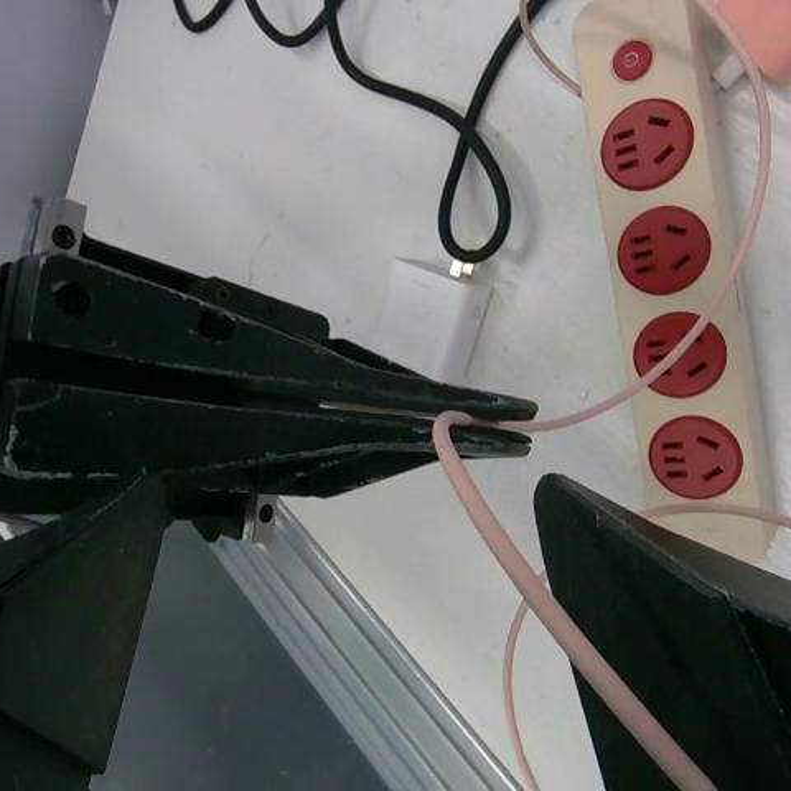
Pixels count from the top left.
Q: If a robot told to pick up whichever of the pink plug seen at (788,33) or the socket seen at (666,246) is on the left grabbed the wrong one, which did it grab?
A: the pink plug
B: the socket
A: A
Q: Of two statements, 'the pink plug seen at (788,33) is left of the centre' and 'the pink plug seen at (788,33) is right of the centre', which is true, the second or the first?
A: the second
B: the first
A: A
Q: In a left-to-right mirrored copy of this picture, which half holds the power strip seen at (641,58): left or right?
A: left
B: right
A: A
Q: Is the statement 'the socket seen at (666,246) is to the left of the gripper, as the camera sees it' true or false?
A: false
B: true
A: A
